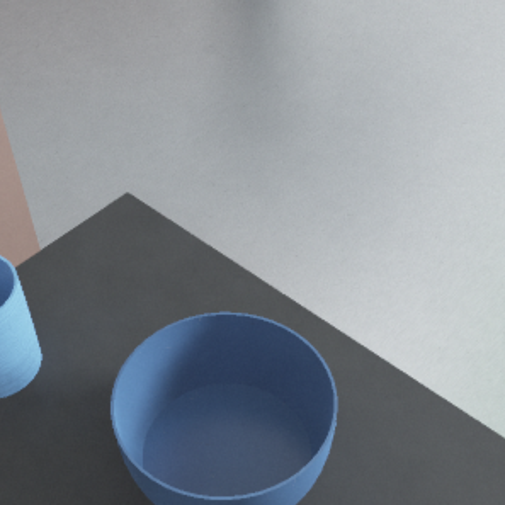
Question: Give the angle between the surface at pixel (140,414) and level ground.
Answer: 74 deg.

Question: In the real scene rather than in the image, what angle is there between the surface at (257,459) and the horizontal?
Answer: 0 deg.

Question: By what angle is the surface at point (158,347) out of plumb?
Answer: 2 deg.

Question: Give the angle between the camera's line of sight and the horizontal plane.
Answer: 45 deg.

